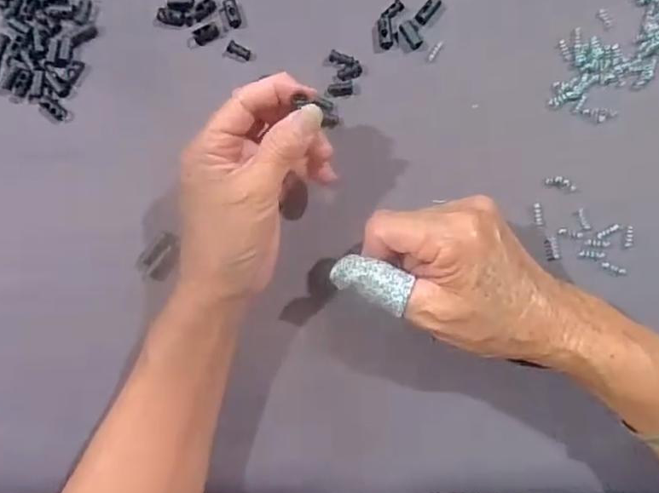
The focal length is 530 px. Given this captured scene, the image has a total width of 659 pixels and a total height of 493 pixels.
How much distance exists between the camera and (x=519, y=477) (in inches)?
15.70

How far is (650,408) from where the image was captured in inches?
11.09

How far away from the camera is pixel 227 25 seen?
35.8 cm

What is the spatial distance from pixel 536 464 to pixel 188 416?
25.1cm

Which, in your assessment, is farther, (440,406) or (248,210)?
(440,406)

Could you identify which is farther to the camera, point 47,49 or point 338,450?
point 338,450

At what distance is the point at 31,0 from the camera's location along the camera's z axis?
36.5 centimetres

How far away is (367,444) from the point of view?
1.376 feet

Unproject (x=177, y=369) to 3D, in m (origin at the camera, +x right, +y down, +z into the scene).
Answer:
(-0.081, 0.065, 0.287)

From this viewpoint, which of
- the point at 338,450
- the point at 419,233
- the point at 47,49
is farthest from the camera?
the point at 338,450

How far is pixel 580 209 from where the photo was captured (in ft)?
1.11

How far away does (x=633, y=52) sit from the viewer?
344 mm

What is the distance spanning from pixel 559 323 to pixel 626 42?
0.20 meters

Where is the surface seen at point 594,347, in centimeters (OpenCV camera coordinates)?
(13.1, 4.9, 27.7)

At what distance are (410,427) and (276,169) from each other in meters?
0.24

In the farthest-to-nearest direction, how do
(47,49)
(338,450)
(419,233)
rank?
(338,450)
(47,49)
(419,233)

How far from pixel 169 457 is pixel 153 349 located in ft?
0.20

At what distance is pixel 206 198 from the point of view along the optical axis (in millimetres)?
277

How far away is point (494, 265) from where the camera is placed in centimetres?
27.0

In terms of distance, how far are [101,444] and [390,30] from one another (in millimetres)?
307

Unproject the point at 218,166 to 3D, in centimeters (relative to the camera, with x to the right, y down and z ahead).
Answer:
(-6.0, -4.3, 28.1)

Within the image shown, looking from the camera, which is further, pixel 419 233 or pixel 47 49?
pixel 47 49

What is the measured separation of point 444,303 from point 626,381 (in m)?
0.10
